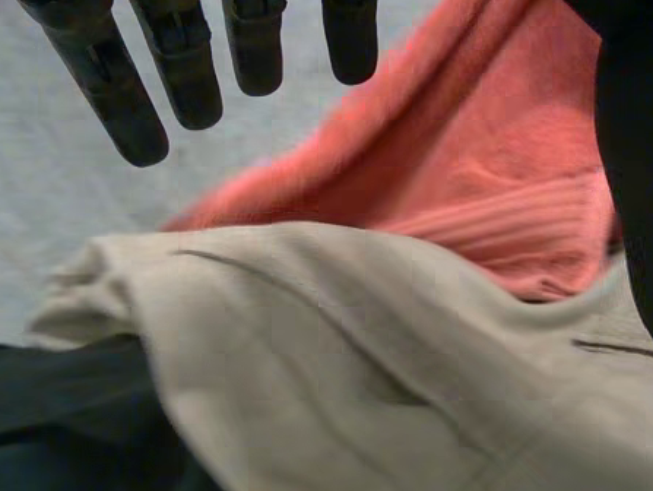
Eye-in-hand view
what is distance of point x=183, y=195 to the camera
Report lengths in inches. Digits only. 27.3
what is distance of point x=287, y=127 to the camera
Report lengths in inches. Digits only. 29.9
what is distance of point x=154, y=219 to the camera
Report lengths in inches. Digits only. 26.6
what is distance of point x=164, y=171 to the camera
Report lengths in inches. Digits only. 26.8
what is distance of point x=12, y=129 to the camera
Report lengths in inches. Digits only. 24.0
